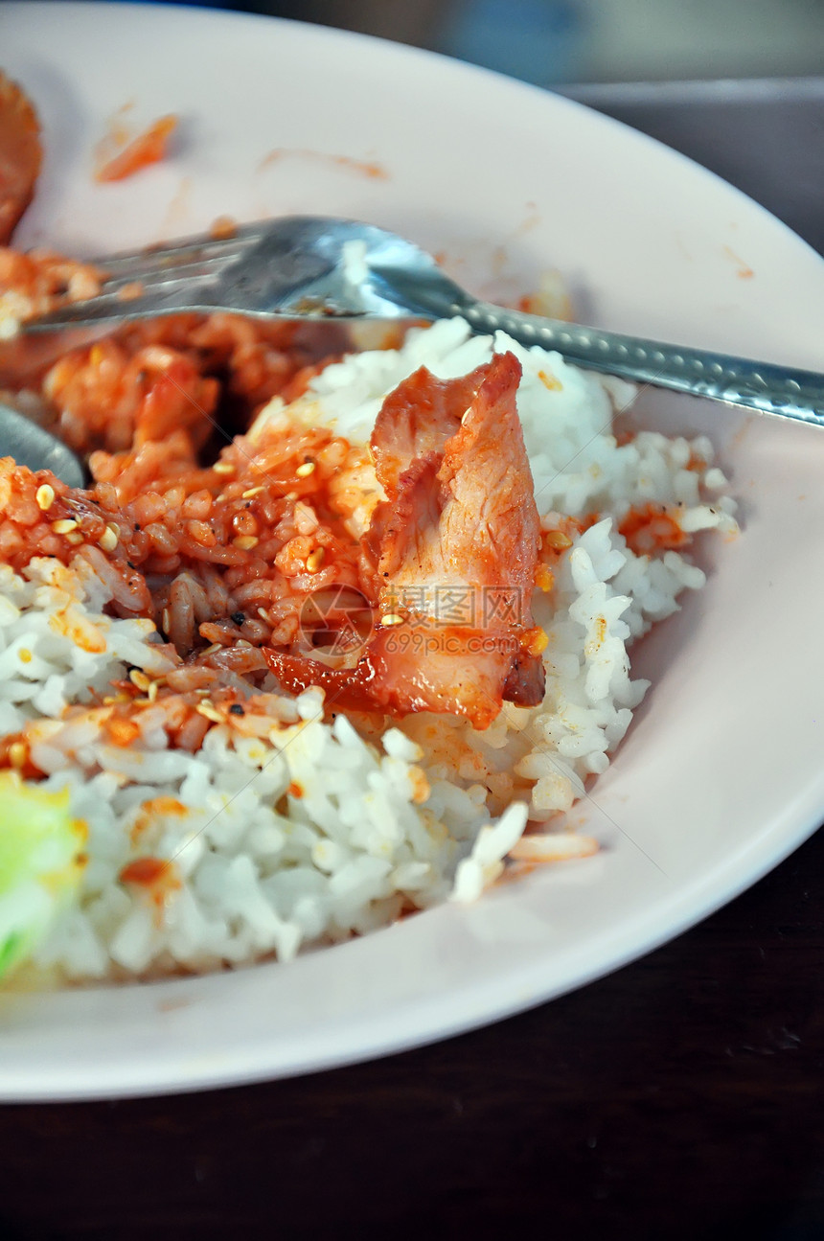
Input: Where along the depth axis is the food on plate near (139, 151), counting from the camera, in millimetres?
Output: The depth is 278 mm.
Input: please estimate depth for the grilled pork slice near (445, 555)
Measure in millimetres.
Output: Its depth is about 213 mm.
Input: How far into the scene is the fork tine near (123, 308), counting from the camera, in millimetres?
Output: 257 mm from the camera.
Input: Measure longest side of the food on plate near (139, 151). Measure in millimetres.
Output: It measures roughly 18 mm.
